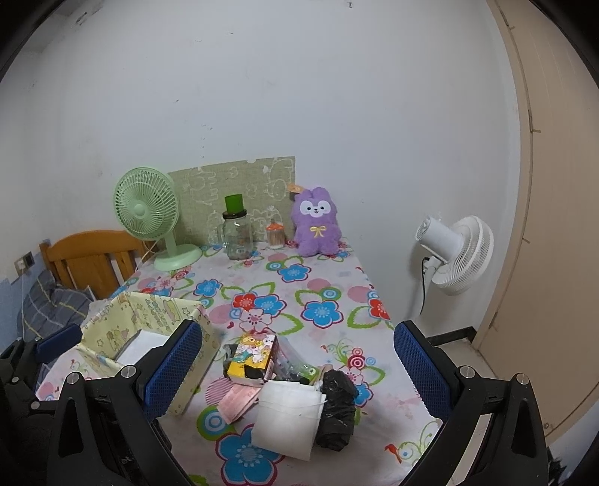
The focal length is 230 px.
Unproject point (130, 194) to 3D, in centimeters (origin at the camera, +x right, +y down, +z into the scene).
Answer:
(-44.7, -16.5, 48.2)

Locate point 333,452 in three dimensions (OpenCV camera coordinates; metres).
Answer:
(0.041, 0.226, 0.193)

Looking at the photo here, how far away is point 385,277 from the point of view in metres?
0.884

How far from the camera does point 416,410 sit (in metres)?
0.224

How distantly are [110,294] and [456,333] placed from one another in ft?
6.276

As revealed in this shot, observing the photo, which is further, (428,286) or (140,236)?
(428,286)

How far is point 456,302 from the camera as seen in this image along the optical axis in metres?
0.978

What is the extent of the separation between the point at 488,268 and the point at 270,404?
1218 mm

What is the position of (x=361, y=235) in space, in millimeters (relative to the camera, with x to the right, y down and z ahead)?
(230, -74, 808)

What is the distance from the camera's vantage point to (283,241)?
2.429 feet

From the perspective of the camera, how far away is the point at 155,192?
1.642 ft

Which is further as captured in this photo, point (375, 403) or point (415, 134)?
point (415, 134)

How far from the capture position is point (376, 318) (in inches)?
16.07

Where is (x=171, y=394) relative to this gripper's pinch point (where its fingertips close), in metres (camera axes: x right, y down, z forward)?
(-0.052, 0.020, -0.058)

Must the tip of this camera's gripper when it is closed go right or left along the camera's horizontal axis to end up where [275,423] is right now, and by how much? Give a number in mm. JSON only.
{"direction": "left", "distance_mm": 25}

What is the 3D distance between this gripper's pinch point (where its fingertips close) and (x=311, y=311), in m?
0.322

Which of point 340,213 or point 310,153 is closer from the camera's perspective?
point 310,153

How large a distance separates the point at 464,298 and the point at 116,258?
1.687 m

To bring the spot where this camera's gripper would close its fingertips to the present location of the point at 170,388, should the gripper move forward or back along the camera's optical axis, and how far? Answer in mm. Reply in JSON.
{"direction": "back", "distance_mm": 58}

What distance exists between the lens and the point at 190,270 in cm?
62.7

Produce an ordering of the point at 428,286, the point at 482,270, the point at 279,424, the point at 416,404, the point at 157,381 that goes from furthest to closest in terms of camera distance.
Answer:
1. the point at 428,286
2. the point at 482,270
3. the point at 416,404
4. the point at 279,424
5. the point at 157,381

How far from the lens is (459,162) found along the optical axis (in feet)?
2.256

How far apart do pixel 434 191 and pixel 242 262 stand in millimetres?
732

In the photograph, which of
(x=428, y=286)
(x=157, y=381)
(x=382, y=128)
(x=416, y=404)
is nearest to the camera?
(x=157, y=381)

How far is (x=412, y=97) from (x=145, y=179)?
877 mm

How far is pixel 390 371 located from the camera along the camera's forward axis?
0.960 ft

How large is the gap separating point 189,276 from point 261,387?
0.443 m
